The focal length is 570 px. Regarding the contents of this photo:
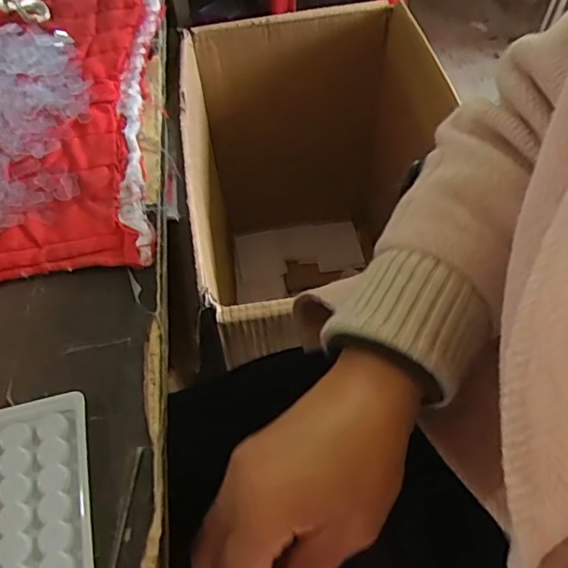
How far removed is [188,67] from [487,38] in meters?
1.190

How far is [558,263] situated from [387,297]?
115mm

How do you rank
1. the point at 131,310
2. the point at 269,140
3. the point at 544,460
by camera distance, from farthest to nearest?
the point at 269,140, the point at 131,310, the point at 544,460

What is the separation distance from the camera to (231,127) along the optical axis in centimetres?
98.4

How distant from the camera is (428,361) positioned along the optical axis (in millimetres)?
268

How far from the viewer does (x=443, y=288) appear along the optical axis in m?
0.280

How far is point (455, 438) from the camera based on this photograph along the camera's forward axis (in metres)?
0.308

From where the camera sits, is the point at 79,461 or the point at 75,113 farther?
the point at 75,113

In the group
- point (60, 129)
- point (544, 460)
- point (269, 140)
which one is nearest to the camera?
point (544, 460)

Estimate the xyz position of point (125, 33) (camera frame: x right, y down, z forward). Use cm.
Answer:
(-11.7, -18.4, 41.0)

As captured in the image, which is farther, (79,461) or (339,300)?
(339,300)

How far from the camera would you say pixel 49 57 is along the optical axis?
15.58 inches

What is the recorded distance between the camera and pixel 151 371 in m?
0.271

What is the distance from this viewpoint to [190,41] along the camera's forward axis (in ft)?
2.606

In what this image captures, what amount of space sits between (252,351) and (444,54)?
1.344 m

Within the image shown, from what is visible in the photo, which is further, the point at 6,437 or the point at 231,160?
the point at 231,160

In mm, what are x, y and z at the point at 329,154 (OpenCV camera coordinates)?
(90, -255, 1109)

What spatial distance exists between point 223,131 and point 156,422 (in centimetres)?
79.8

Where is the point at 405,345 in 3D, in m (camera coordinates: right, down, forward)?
(0.057, 0.029, 0.268)

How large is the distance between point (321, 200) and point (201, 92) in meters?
0.397

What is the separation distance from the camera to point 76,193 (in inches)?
12.89

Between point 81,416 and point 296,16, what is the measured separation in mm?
707

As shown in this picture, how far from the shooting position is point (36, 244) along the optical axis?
0.308 metres
